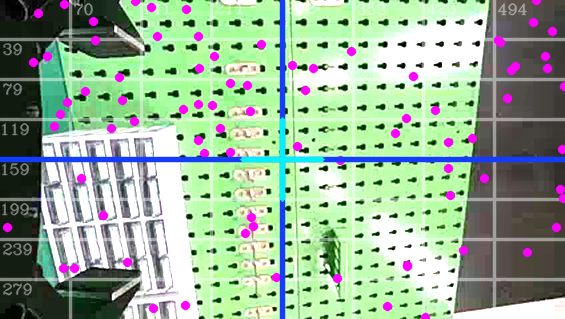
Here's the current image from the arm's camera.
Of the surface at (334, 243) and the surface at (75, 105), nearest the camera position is the surface at (75, 105).
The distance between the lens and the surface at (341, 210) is 76.2 centimetres.
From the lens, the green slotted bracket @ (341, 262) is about 71.8 centimetres away.
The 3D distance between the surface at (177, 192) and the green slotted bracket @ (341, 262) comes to 43.3 centimetres.
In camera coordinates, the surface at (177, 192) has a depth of 64.2 centimetres.
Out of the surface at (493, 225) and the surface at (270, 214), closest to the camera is the surface at (270, 214).
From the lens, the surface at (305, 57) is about 66.7 centimetres away.
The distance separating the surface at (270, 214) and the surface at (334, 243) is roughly 18.2 centimetres.
